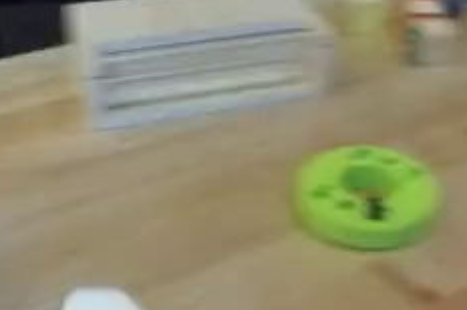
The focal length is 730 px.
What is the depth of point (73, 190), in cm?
47.5
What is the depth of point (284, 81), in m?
0.575
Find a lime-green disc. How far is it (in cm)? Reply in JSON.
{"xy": [365, 192], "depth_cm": 47.7}
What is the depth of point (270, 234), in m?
0.447
